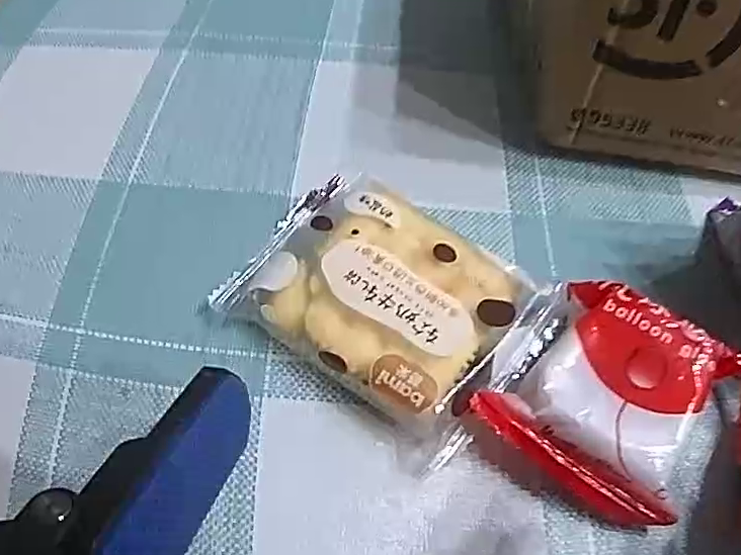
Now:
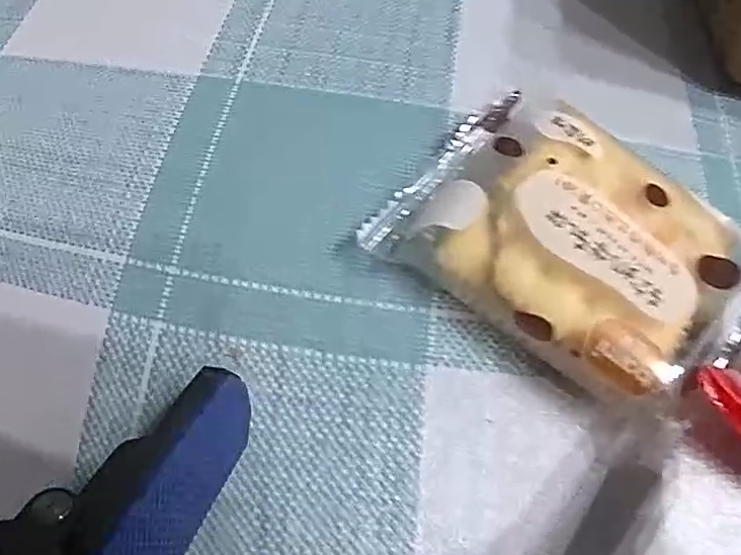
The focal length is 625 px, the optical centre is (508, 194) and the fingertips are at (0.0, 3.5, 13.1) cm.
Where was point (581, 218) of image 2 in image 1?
[373, 276]
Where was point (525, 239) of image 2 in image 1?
[328, 295]
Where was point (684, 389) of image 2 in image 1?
[457, 411]
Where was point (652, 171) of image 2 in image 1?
[445, 232]
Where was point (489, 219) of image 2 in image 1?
[304, 282]
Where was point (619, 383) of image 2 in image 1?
[402, 406]
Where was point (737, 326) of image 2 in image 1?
[521, 355]
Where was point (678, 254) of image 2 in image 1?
[461, 300]
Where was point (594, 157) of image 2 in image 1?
[392, 225]
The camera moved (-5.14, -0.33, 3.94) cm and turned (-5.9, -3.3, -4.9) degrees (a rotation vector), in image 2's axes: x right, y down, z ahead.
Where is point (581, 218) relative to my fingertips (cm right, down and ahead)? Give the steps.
Same point in image 1: (373, 276)
Lens distortion: small
Without the rotation = (373, 276) rotated by (5.9, 3.3, 4.9) degrees = (407, 201)
Disparity in x = 407 − 581 = -174 px
Pixels from centre = 407 − 508 = -101 px
Depth = (focal length × move right − pixels from centre × move ahead) / disparity = (625 × (-5.14) − (-101) × 3.94) / (-174) = (-3212.5 − (-397.94)) / (-174) = -2814.56 / (-174) = 16.2 cm
Right of the camera = (x − centre x) × depth / focal length = (581 − 508) × 16.2 / 625 = 1.9 cm
Down from the camera = (y − centre y) × depth / focal length = (218 − 194) × 16.2 / 625 = 0.6 cm
Offset = (right, down, depth) − fingertips = (1.9, 0.6, 16.2) − (0.0, 3.5, 13.1) = (1.9, -2.9, 3.1) cm
Is that point where the fingertips would close? no
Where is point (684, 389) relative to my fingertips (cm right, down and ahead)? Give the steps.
Same point in image 1: (457, 411)
Lens distortion: too large to triangulate
Depth by eye ≈ 14.1 cm
Right of the camera ≈ 4.2 cm
Down from the camera ≈ 4.7 cm
Offset = (right, down, depth) − fingertips = (4.2, 4.7, 14.1) − (0.0, 3.5, 13.1) = (4.2, 1.2, 1.0) cm
Is that point where the fingertips would close? maybe
